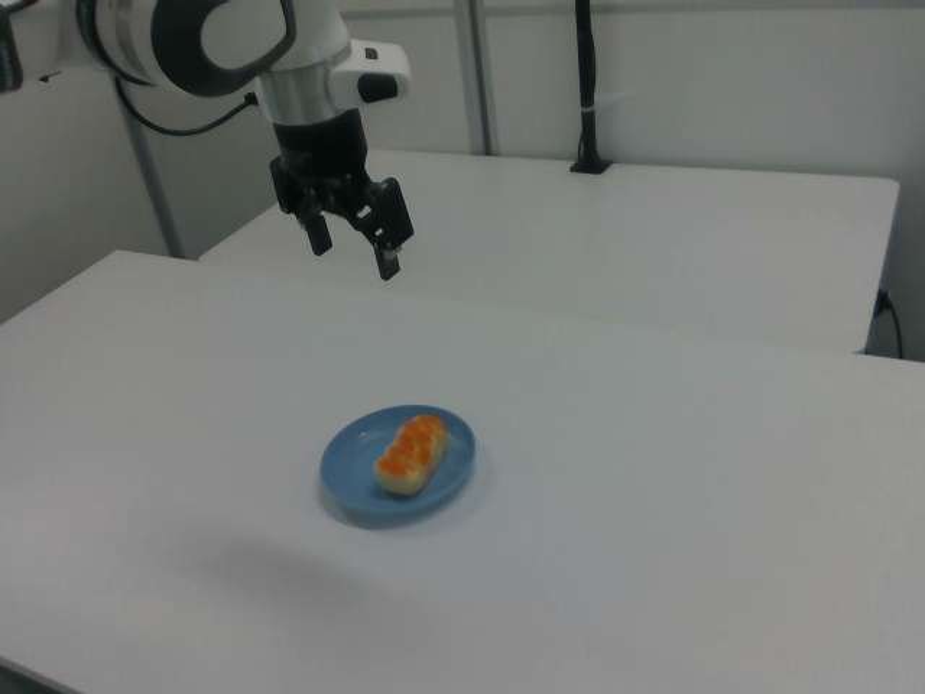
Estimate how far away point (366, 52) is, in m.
0.733
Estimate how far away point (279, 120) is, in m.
0.726
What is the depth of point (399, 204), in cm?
78.1
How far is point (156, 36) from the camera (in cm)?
59.8
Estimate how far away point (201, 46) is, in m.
0.604
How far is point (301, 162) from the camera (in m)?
0.756
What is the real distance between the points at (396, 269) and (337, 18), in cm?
23.1
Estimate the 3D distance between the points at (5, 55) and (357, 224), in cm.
30.3
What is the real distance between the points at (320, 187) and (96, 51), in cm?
21.8
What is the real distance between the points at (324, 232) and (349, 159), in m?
0.133
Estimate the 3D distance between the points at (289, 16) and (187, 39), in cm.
8.6
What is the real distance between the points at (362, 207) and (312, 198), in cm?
4.7
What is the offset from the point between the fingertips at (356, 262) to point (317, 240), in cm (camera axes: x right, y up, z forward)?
-4.0, 2.3, 1.0
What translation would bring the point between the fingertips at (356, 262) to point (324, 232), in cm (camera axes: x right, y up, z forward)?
-3.4, 3.2, 1.4
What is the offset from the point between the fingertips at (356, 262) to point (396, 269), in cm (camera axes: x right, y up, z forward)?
4.3, -1.0, -3.6
